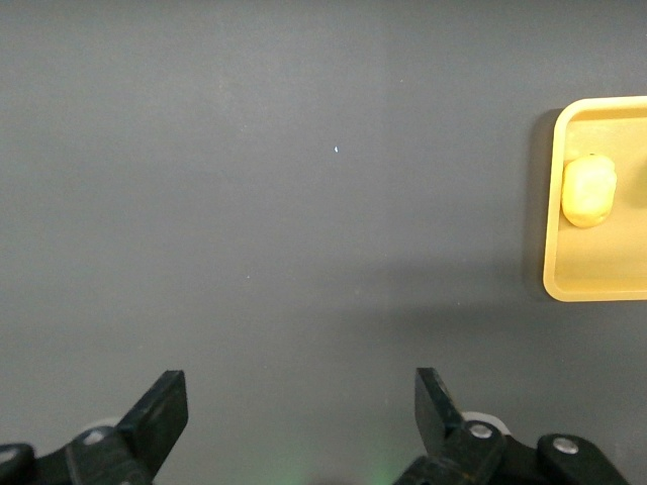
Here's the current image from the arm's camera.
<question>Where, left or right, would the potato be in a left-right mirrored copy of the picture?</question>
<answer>left</answer>
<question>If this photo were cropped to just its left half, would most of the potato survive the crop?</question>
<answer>no</answer>
